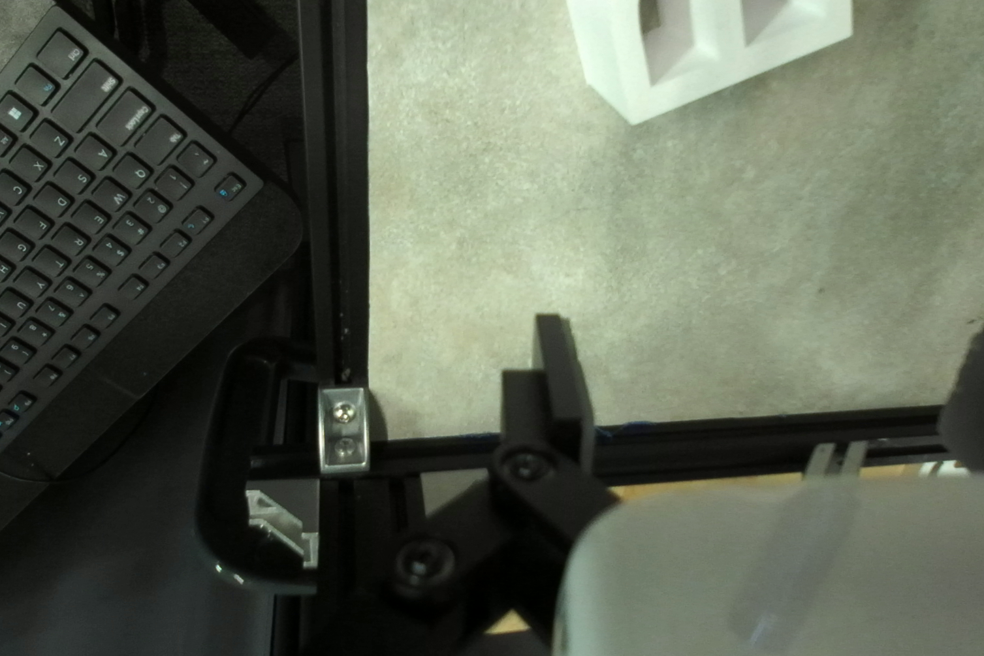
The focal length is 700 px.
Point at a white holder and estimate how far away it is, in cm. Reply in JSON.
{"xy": [683, 29], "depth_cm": 19.7}
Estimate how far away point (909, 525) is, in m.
0.075
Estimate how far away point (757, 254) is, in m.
0.276
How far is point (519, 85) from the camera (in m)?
0.222
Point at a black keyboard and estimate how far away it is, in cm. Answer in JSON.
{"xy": [78, 191], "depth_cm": 37.7}
